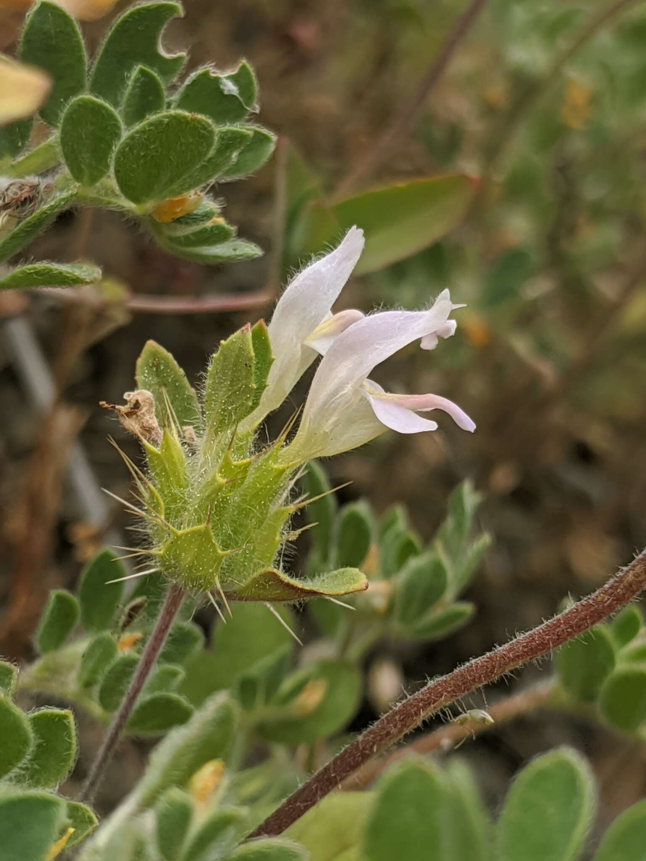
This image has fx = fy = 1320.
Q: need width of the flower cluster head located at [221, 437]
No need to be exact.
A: roughly 20 mm
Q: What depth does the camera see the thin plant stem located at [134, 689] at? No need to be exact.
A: roughly 84 mm
